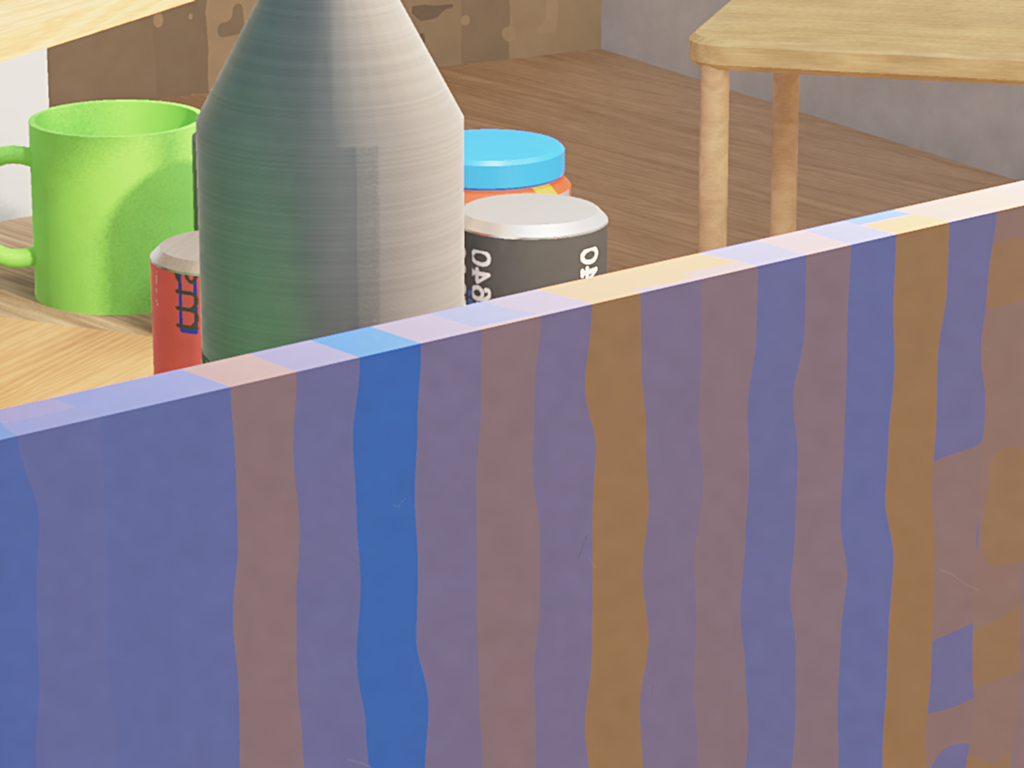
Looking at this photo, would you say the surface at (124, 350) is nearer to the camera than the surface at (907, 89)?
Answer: Yes.
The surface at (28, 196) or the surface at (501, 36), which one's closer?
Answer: surface at (28, 196)
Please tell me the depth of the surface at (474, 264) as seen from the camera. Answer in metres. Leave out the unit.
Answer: 1.5
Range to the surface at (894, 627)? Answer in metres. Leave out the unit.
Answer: 1.0
